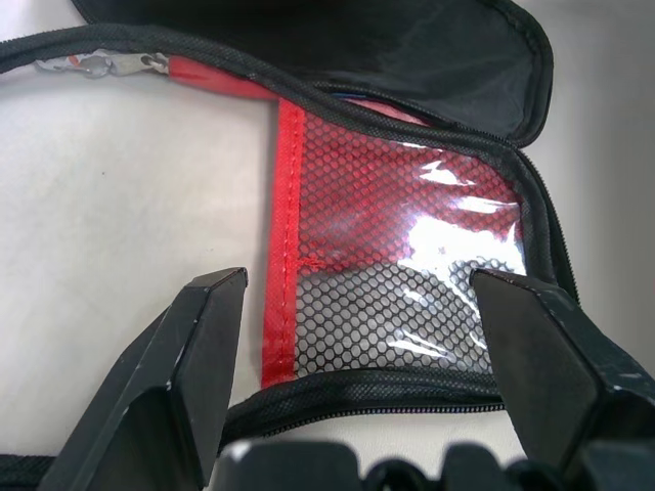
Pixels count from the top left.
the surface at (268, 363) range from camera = 12 cm.
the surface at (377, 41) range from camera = 21 cm.
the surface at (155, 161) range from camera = 15 cm.
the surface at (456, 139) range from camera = 17 cm.
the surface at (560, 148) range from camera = 20 cm.
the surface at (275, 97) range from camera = 17 cm.
